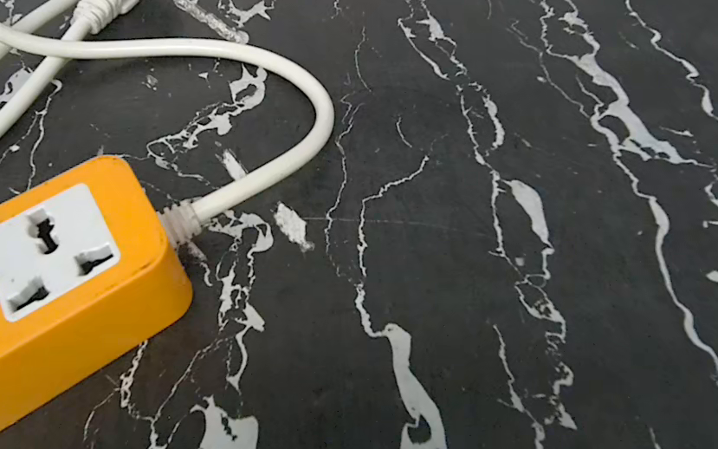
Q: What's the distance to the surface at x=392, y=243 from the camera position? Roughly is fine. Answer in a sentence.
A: The range from the camera to the surface at x=392, y=243 is 21 cm.
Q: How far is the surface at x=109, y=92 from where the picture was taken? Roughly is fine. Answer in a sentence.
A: In camera coordinates, the surface at x=109, y=92 has a depth of 25 cm.
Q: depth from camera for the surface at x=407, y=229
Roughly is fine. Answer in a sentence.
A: Measured from the camera, the surface at x=407, y=229 is 21 cm away.
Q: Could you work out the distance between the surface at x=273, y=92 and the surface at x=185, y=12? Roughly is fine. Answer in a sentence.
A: As the crow flies, the surface at x=273, y=92 to the surface at x=185, y=12 is 7 cm.
